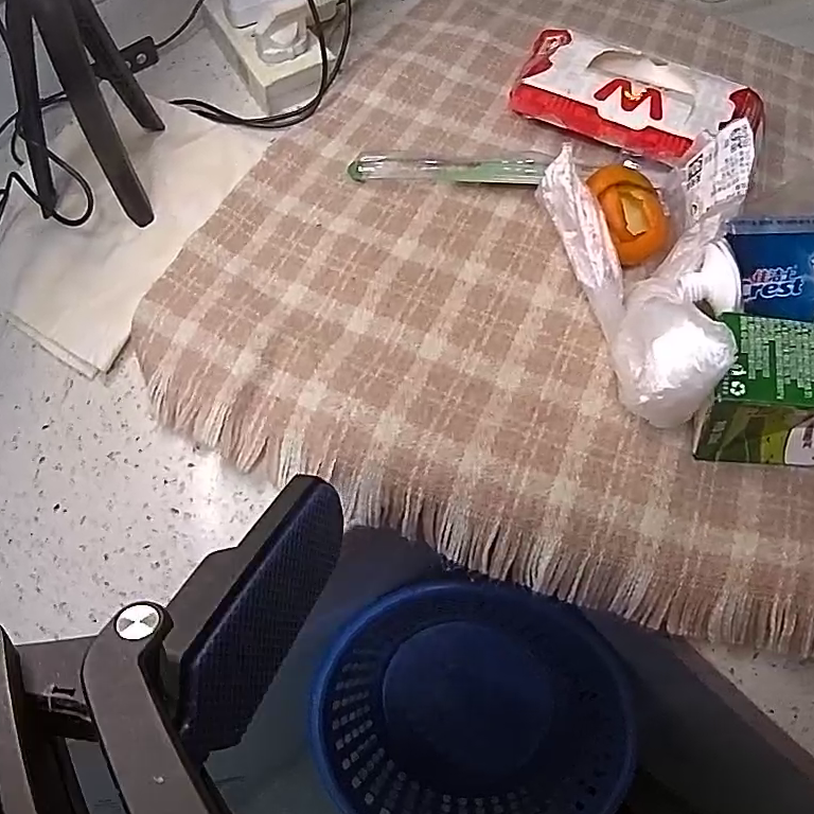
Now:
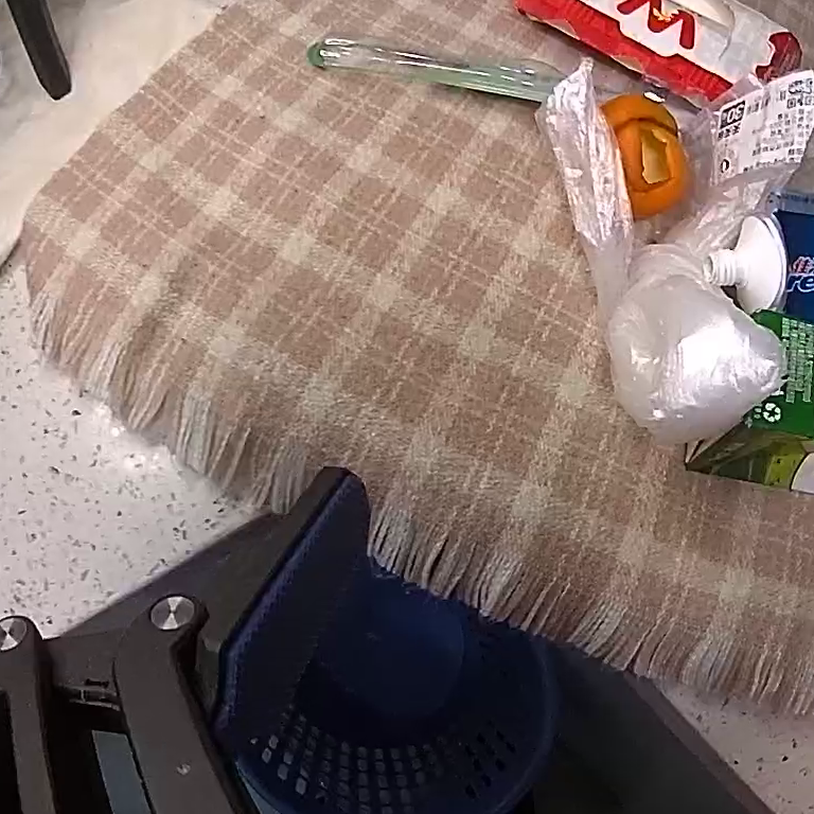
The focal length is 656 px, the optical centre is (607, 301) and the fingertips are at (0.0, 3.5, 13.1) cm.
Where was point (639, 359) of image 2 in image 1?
[636, 368]
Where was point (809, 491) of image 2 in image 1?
[802, 464]
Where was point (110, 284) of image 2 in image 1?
[213, 362]
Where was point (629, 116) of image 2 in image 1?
[608, 183]
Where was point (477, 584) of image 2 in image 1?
[527, 565]
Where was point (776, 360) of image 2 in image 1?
[728, 343]
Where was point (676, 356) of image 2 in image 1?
[651, 354]
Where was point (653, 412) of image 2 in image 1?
[639, 398]
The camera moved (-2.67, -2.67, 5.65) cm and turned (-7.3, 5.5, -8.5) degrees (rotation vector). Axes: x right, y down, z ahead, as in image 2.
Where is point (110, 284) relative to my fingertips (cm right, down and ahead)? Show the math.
Same point in image 1: (213, 362)
Lens distortion: large, but it has little effect on this depth
Corrected for the turn = (213, 362) rotated by (7.3, -5.5, 8.5) degrees = (122, 212)
Disparity in y = 212 - 284 = -72 px
Pixels from centre = 212 - 301 = -89 px
Depth = (focal length * move down - pixels from centre * move ahead) / disparity = (656 * (-2.67) - (-89) * 5.65) / (-72) = (-1751.52 - (-502.85)) / (-72) = -1248.67 / (-72) = 17.3 cm
Right of the camera ≈ -16.6 cm
Down from the camera ≈ -0.6 cm
From the fingertips = (right, down, depth) - fingertips = (-16.6, -0.6, 17.3) - (0.0, 3.5, 13.1) = (-16.6, -4.1, 4.2) cm
Is that point where the fingertips would close? no
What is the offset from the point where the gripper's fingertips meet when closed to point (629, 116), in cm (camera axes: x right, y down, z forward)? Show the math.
Same point in image 1: (608, 183)
Lens distortion: small
Corrected for the turn = (608, 183) rotated by (7.3, -5.5, 8.5) degrees = (568, 91)
Disparity in x = 568 - 629 = -61 px
Pixels from centre = 568 - 607 = -39 px
Depth = (focal length * move right - pixels from centre * move ahead) / disparity = (656 * (-2.67) - (-39) * 5.65) / (-61) = (-1751.52 - (-220.35)) / (-61) = -1531.17 / (-61) = 25.1 cm
Right of the camera ≈ 0.9 cm
Down from the camera ≈ -7.3 cm
From the fingertips = (right, down, depth) - fingertips = (0.9, -7.3, 25.1) - (0.0, 3.5, 13.1) = (0.9, -10.8, 12.0) cm
Is that point where the fingertips would close? no
